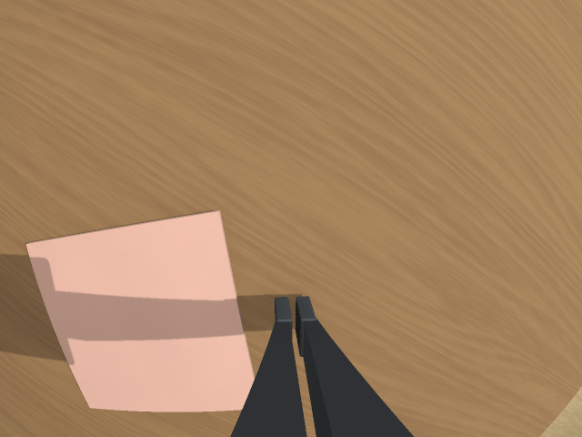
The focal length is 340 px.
depth from camera for the tile at (148, 315)
No need to be exact. -> 125 millimeters
Pixel (30, 308) — depth? No need to be exact. -> 125 millimeters
What is the distance between the camera and pixel (516, 152)? No need to be exact. -> 122 millimeters
Camera distance of pixel (74, 196)? No need to be exact. -> 116 millimeters
Is it the case that pixel (13, 63) is closer to the camera than pixel (6, 436)? -> Yes
How far off is pixel (165, 330) from whoever took this picture? No need to be exact. -> 127 millimeters
Estimate the camera's range to pixel (44, 344). No need to be exact. -> 129 millimeters
